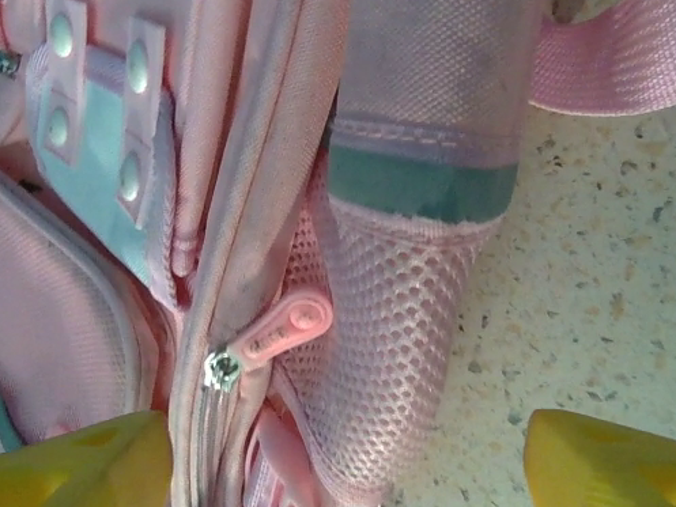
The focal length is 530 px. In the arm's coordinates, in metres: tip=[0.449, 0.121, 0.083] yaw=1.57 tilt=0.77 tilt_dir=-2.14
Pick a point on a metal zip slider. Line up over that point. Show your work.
Metal zip slider: at (302, 316)
Where the gripper would land: (410, 403)
Error right in the image ~ -0.033 m
Error up in the image ~ 0.013 m
Image right, in the arm's axes = (cos(yaw), sin(yaw)) = (cos(1.57), sin(1.57)) = (0.001, 1.000)
Image up, in the arm's axes = (-sin(yaw), cos(yaw)) = (-1.000, 0.001)
Move = error right * image right + error up * image up = -0.033 * (0.001, 1.000) + 0.013 * (-1.000, 0.001) = (-0.013, -0.033) m
Goal = tip + move = (0.449, 0.121) + (-0.013, -0.033) = (0.436, 0.088) m
Distance to move = sqrt((-0.013)**2 + (-0.033)**2) = 0.035 m
Lined up to begin with (within 0.02 m)? 0.035 >= 0.02, so no
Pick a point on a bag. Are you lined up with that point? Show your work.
Bag: at (148, 229)
Where the gripper would land: (410, 403)
Error right in the image ~ -0.082 m
Error up in the image ~ 0.034 m
Image right, in the arm's axes = (cos(yaw), sin(yaw)) = (cos(1.57), sin(1.57)) = (0.001, 1.000)
Image up, in the arm's axes = (-sin(yaw), cos(yaw)) = (-1.000, 0.001)
Move = error right * image right + error up * image up = -0.082 * (0.001, 1.000) + 0.034 * (-1.000, 0.001) = (-0.034, -0.082) m
Goal = tip + move = (0.449, 0.121) + (-0.034, -0.082) = (0.415, 0.039) m
Distance to move = sqrt((-0.034)**2 + (-0.082)**2) = 0.089 m
Lined up (within 0.02 m)? 0.089 >= 0.02, so no
